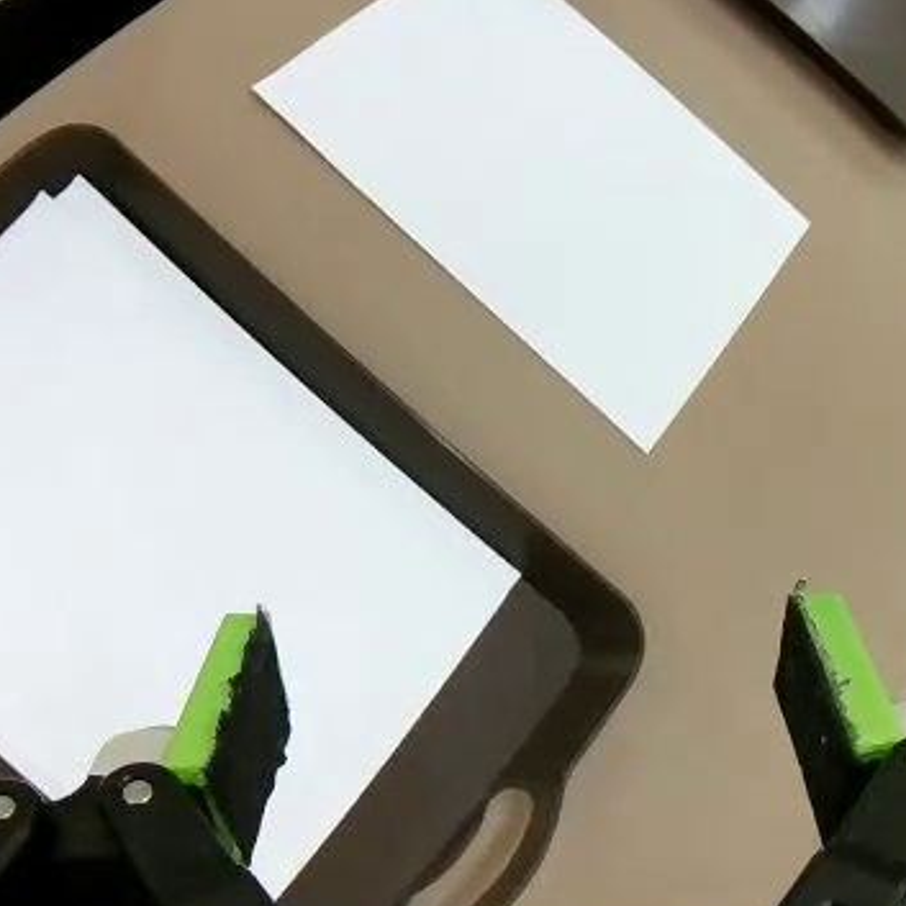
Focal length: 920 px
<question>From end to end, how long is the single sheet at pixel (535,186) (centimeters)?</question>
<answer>Around 29.6 centimetres.</answer>
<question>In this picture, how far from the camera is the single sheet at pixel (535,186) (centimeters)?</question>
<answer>Around 52.5 centimetres.</answer>
